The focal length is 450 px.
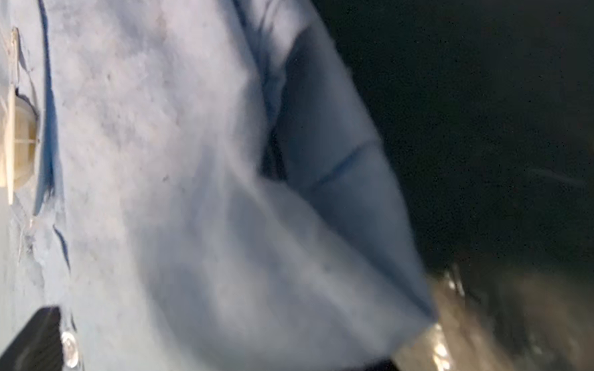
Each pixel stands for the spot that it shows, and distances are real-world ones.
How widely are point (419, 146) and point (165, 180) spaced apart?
57mm

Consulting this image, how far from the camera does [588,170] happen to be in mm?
93

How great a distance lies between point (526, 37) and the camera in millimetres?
94

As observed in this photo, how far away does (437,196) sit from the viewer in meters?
0.111

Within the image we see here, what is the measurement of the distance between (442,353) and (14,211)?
0.177 metres

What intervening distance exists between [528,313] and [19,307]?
0.211 m

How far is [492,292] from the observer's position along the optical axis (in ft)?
0.355

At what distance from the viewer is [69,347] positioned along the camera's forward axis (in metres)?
0.134

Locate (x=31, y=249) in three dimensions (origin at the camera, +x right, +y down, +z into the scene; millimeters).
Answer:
(-120, 29, 191)

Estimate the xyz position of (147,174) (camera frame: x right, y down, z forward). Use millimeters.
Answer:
(-34, -2, 100)

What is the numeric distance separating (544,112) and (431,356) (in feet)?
0.181

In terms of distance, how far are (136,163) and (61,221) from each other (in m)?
0.073

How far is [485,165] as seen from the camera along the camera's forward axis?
103 mm

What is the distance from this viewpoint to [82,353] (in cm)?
12.7

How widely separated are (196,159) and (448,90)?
0.055 metres

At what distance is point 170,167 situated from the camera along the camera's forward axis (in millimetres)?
96

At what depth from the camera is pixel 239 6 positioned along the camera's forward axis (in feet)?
0.295

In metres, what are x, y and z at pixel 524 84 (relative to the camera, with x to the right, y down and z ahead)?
(0.041, -0.019, 0.096)
